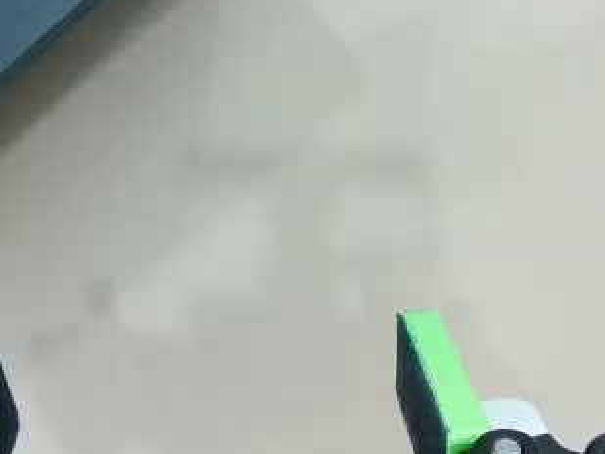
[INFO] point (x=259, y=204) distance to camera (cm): 24.5
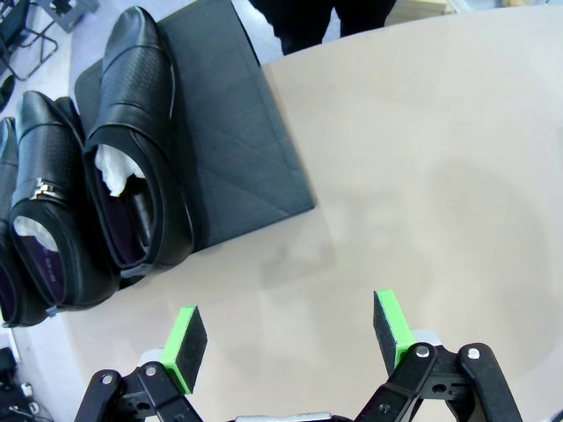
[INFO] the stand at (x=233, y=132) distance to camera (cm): 29.9
